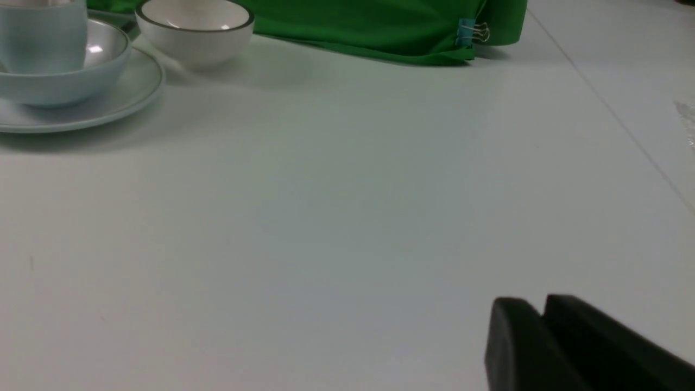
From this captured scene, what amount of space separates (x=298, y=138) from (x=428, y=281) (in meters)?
0.192

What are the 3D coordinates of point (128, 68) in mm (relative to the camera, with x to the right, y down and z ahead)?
(-218, -130, 471)

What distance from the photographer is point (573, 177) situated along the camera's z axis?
0.446 meters

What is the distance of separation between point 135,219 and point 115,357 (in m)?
0.110

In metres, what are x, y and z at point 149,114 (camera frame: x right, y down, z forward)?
(-0.187, -0.080, 0.444)

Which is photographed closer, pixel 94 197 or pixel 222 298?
pixel 222 298

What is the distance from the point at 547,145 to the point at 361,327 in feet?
1.016

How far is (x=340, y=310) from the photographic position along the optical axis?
289 millimetres

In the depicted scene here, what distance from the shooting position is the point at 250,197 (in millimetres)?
365

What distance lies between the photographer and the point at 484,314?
30.1 cm

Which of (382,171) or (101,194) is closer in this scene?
(101,194)

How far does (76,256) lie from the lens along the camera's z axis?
11.76 inches

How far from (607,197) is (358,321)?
0.268 metres

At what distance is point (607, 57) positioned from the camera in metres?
0.747

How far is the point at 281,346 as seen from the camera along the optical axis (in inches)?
10.41

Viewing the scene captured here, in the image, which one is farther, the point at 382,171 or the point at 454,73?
the point at 454,73

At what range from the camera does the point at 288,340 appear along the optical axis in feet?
0.880

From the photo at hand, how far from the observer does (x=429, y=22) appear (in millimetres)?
628

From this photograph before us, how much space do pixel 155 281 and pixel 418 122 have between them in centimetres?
30.4

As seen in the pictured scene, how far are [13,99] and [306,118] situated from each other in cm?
23.6

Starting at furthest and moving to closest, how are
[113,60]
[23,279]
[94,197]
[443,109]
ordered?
[443,109] > [113,60] > [94,197] > [23,279]

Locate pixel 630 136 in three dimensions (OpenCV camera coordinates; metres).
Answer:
(0.292, -0.074, 0.532)

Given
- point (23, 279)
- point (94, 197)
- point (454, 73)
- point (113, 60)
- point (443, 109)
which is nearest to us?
point (23, 279)
